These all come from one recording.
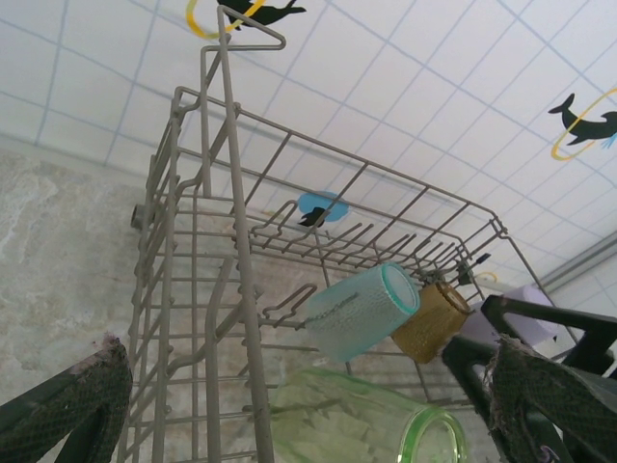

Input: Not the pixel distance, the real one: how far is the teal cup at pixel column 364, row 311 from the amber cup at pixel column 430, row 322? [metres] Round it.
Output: Approximately 0.11 m
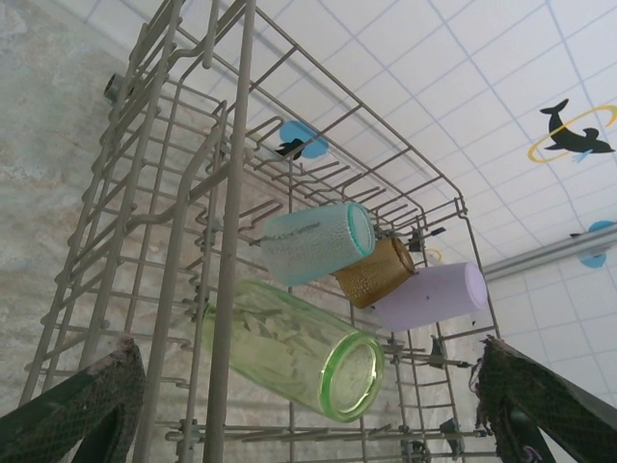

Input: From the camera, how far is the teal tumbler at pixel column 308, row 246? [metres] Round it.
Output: Approximately 0.37 m
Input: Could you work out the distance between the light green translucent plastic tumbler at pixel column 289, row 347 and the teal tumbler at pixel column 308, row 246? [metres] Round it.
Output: Approximately 0.12 m
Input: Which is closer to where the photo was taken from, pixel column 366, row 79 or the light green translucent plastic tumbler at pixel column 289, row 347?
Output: The light green translucent plastic tumbler at pixel column 289, row 347
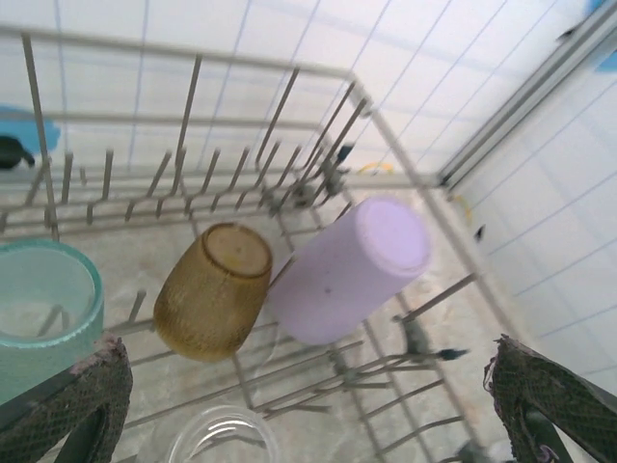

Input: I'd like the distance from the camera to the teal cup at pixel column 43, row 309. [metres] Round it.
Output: Approximately 0.17 m
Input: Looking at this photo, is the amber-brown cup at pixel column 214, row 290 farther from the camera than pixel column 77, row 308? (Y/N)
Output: Y
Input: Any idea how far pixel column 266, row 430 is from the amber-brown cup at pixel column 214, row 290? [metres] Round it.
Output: Approximately 0.08 m
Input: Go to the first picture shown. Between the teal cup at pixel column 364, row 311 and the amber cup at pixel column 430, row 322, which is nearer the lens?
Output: The teal cup
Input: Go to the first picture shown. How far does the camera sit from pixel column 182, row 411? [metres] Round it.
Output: Approximately 0.32 m
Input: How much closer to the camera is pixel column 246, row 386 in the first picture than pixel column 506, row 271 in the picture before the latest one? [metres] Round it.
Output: 0.54 m
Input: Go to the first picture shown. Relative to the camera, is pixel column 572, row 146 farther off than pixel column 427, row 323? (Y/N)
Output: Y
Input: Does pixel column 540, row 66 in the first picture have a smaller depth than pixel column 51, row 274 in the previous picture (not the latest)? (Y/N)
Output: N
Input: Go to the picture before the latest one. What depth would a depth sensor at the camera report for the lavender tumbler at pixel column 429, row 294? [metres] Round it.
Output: Approximately 0.47 m
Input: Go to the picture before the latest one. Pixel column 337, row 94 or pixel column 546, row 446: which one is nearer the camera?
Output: Pixel column 546, row 446
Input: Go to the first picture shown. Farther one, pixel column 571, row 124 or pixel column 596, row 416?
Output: Pixel column 571, row 124
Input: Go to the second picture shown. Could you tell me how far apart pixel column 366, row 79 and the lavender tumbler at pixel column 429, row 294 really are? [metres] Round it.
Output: Approximately 0.29 m
